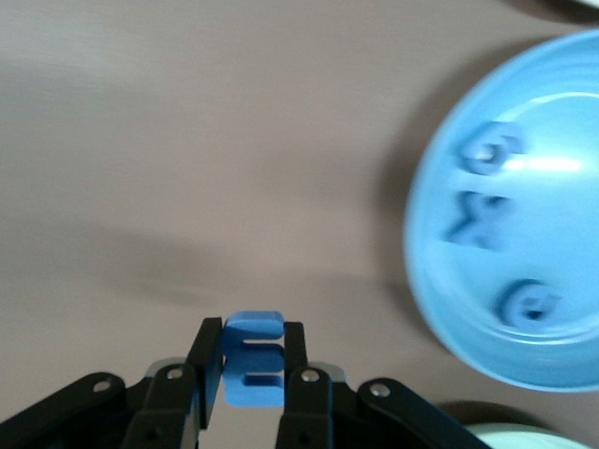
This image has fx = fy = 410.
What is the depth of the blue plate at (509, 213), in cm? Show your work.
Physical size ≈ 17.5 cm
Edges: (507, 62), (507, 382)
Apparent size = 382 − 62 = 320 px
Distance = focal length × physical size / apparent size = 410 × 17.5 / 320 = 22.4 cm
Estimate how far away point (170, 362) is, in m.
0.12
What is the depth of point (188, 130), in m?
0.22
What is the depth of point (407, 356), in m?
0.26
